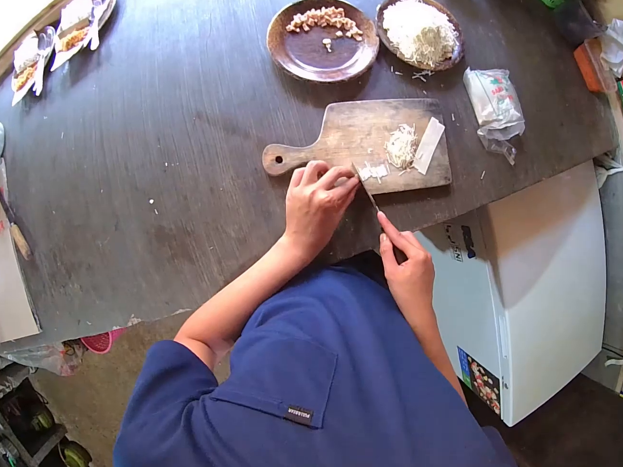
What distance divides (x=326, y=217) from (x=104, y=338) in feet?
5.19

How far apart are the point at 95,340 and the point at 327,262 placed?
5.184 ft

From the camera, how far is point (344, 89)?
0.47 m

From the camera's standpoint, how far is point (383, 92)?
472 mm

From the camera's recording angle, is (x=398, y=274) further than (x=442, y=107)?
No

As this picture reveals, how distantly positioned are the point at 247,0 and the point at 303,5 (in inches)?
4.72

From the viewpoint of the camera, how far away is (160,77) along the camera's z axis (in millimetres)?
442

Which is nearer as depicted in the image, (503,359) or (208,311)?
(208,311)

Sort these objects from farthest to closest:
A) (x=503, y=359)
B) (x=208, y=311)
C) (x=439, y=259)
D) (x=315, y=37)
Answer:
(x=439, y=259)
(x=503, y=359)
(x=315, y=37)
(x=208, y=311)

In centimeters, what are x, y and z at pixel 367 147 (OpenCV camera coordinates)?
(9.2, -14.3, 46.8)

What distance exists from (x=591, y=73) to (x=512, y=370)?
94.0 cm

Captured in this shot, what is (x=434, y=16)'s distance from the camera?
0.42 m

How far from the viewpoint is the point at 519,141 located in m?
0.50

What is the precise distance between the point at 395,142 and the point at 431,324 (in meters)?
0.30

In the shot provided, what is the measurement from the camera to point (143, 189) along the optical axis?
0.46 m

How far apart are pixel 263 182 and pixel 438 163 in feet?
1.01

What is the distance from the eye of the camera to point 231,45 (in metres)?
0.45

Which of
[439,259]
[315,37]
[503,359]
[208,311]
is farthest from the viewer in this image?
[439,259]

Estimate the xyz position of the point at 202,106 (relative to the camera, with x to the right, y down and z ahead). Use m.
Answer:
(-0.194, -0.216, 0.454)

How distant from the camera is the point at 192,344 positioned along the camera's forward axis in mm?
391

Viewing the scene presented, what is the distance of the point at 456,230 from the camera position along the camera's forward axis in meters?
0.77

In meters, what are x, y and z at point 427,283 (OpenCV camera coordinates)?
(0.170, 0.076, 0.408)
